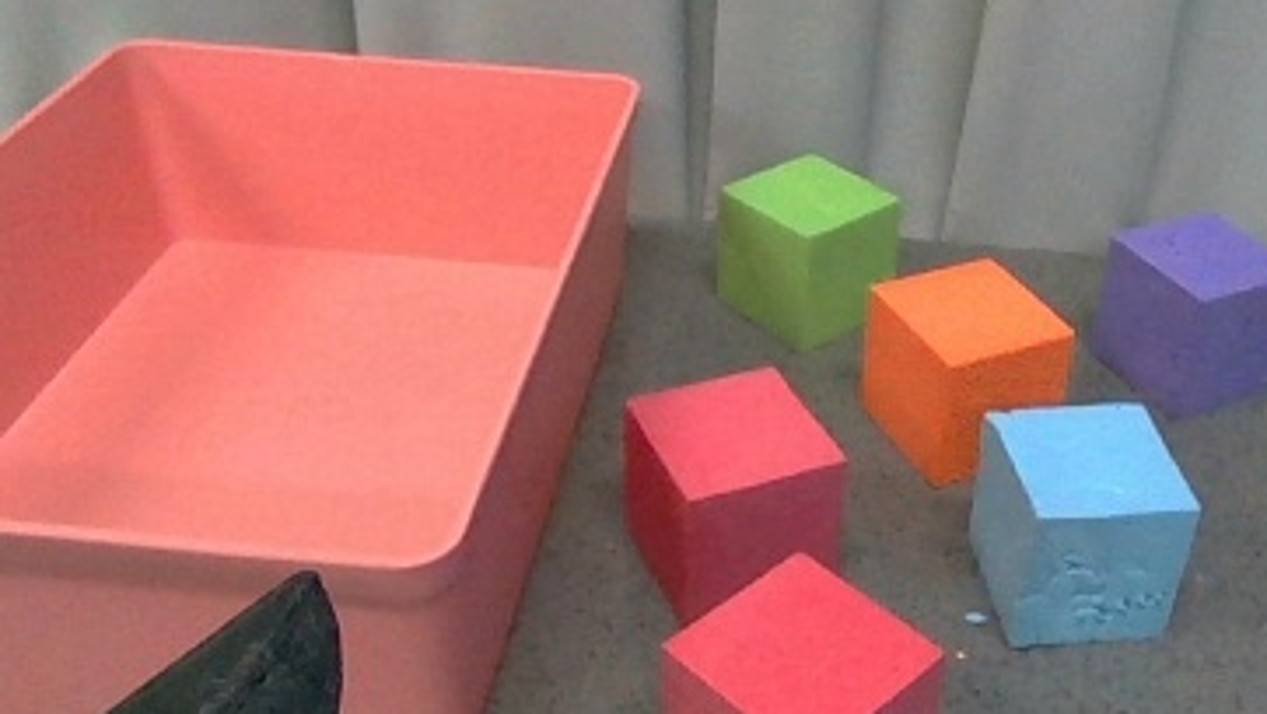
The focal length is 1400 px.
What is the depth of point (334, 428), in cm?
56.6
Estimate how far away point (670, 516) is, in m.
0.471
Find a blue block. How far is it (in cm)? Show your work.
Position in the image: (1083, 509)
Opposite edges: (1078, 409), (1092, 639)
Size in pixels = sqrt((1092 - 1078)^2 + (639 - 409)^2) = 230 px
True size: about 8.1 cm
Distance from the camera = focal length * true size / size in pixels = 1400 * 8.1 / 230 = 49.3 cm
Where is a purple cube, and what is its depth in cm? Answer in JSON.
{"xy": [1198, 302], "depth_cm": 57.6}
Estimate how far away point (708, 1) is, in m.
0.685
